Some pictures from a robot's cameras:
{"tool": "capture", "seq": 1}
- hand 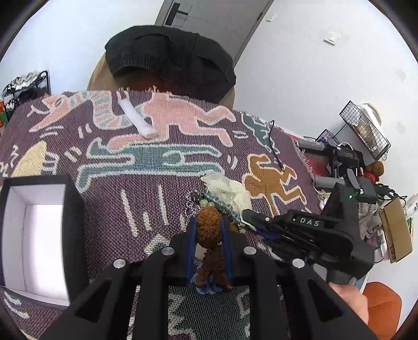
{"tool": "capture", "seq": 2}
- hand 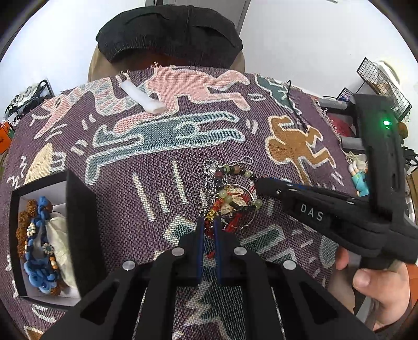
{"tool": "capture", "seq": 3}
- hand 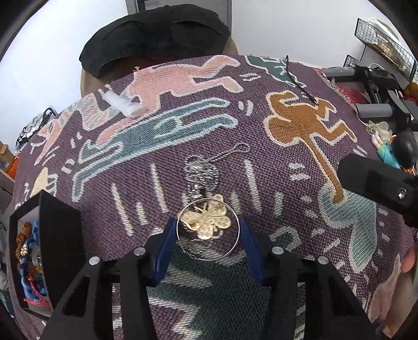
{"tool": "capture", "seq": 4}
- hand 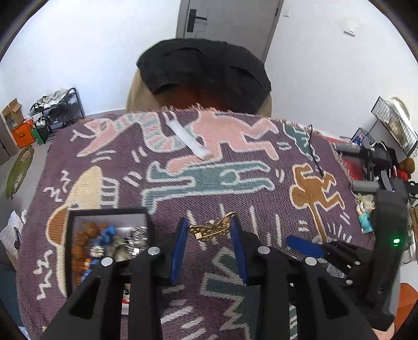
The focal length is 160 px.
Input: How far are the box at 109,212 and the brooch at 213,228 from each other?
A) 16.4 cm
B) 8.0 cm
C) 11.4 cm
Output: C
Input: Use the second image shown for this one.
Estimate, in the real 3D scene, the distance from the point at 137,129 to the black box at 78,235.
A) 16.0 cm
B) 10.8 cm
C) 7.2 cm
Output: A
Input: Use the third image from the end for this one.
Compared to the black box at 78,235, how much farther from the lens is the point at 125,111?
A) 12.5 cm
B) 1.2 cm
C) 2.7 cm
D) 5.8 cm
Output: A
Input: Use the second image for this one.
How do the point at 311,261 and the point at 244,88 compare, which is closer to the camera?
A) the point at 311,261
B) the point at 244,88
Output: A
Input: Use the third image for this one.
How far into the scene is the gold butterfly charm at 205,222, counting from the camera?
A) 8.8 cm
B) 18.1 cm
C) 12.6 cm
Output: C
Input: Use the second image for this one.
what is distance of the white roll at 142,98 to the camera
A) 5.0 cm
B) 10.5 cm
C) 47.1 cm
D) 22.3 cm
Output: D
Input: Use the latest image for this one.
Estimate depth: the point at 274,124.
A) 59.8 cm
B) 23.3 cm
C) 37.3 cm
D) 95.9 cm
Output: C
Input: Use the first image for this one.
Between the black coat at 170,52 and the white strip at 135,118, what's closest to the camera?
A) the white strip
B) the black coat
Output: A
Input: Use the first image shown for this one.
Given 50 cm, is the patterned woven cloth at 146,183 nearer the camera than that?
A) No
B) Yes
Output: B
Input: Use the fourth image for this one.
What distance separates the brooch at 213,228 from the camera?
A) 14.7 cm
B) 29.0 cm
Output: A
